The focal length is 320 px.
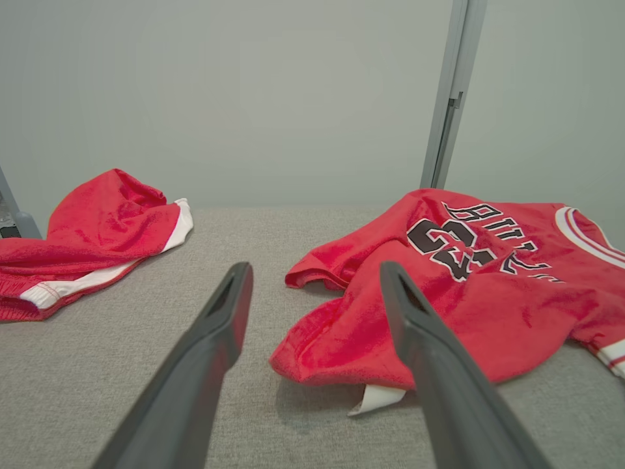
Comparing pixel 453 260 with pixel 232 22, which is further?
pixel 232 22

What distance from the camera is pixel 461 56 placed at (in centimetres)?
62.4

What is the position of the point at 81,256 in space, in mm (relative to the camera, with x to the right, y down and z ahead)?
(-214, 21, 301)

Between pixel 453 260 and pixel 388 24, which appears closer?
pixel 453 260

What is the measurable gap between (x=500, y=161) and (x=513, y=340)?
2.171ft

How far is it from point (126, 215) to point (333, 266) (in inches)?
9.19

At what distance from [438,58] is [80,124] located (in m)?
0.74

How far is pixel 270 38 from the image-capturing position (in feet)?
1.93

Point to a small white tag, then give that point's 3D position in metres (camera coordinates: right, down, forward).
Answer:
(379,397), at (0.039, 0.094, 0.186)

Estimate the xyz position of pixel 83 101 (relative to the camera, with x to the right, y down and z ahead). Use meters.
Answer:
(-0.450, -0.261, 0.624)

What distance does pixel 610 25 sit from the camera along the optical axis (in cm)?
59.8

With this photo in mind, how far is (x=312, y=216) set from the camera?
432 millimetres

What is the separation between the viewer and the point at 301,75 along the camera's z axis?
2.052 ft

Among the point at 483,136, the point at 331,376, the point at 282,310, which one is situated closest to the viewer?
the point at 331,376

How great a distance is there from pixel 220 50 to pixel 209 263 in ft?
1.52

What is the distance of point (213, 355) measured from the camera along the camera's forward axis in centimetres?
7.4

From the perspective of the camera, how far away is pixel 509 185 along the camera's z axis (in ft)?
2.58

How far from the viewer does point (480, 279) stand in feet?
0.87
